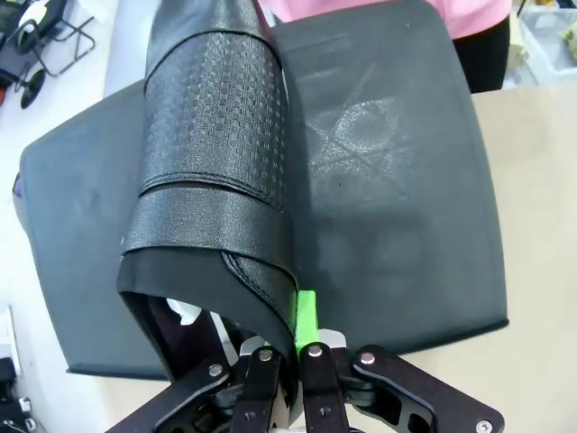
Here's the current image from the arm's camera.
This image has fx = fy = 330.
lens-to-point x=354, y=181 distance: 21.4 cm
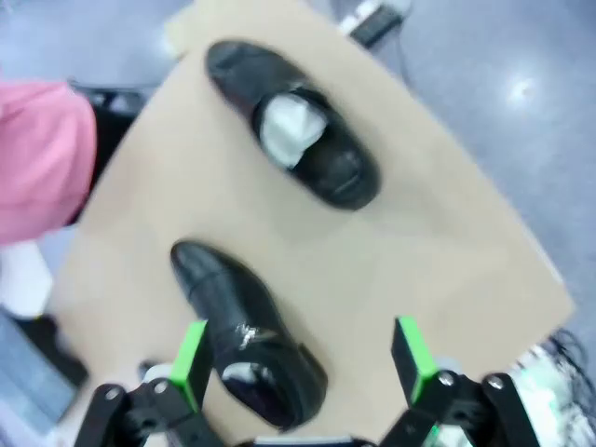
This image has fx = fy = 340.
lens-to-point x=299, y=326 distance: 41.2 cm
